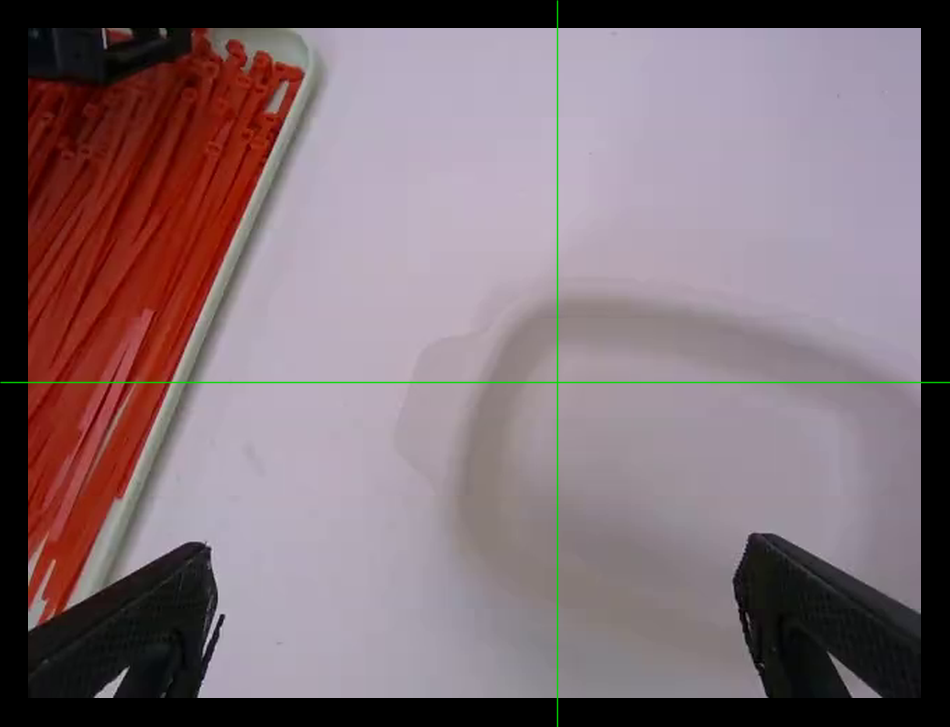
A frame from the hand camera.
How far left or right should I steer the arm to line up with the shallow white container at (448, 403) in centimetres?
left 1.3
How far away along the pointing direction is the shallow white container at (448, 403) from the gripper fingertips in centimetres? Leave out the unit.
13.0
